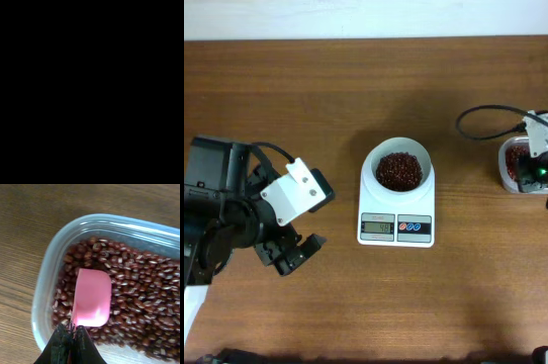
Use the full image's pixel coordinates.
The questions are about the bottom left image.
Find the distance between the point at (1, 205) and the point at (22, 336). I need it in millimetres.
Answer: About 155 millimetres apart.
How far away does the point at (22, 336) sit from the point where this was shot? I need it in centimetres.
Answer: The camera is 18.3 centimetres from the point at (22, 336).
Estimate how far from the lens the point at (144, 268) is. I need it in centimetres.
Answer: It's 14.6 centimetres away.
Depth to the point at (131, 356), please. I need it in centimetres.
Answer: Close to 19.0 centimetres.
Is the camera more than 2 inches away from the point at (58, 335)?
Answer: Yep
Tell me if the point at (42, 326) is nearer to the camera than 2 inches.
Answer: Nope
